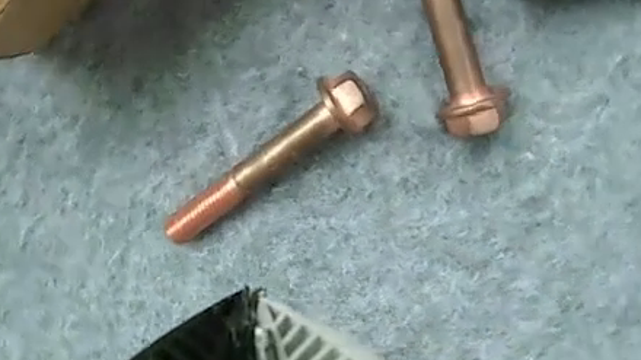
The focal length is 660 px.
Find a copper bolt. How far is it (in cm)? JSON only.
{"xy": [345, 108], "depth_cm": 17.3}
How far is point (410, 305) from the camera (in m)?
0.206
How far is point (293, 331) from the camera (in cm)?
11.5
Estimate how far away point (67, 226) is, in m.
0.211
